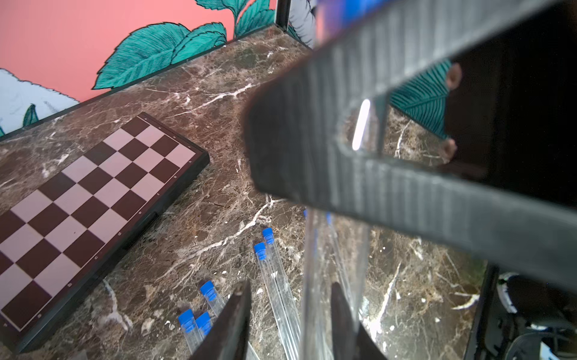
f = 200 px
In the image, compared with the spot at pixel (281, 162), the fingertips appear lower.
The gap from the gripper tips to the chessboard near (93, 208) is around 30.9 cm.
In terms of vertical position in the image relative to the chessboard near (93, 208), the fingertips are further down.
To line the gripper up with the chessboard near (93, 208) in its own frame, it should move 25.5 cm to the left and 7.2 cm down.
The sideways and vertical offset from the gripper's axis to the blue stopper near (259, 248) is 3.5 cm to the left and 13.5 cm down.
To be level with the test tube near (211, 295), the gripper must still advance 10.2 cm.
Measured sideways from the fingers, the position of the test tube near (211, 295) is 9.2 cm to the left.
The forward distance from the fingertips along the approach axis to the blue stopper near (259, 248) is 15.5 cm.
